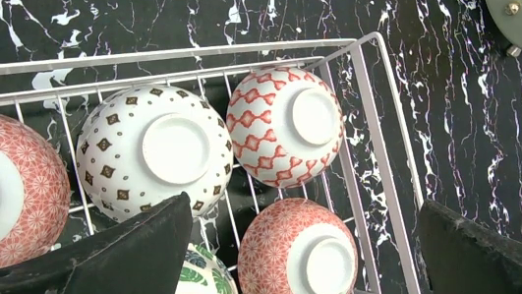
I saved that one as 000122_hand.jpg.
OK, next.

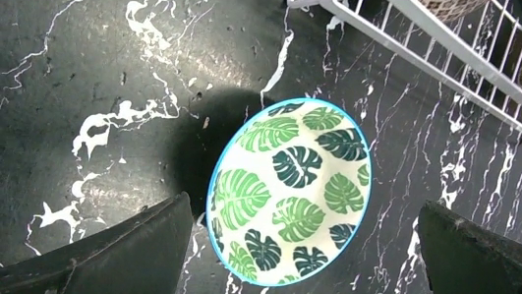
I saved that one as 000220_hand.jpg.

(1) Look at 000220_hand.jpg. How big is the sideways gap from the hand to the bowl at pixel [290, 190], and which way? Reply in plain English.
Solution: Measured sideways from the fingers, the position of the bowl at pixel [290, 190] is 12 millimeters left.
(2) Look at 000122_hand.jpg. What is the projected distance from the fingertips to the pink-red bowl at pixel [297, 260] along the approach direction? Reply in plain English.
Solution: Only counting the approach direction, the pink-red bowl at pixel [297, 260] is forward of the fingertip plane by 51 millimeters.
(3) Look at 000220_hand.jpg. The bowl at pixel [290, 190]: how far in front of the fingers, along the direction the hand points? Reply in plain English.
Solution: The forward distance from the fingertips along the gripper's axis to the bowl at pixel [290, 190] is 85 millimeters.
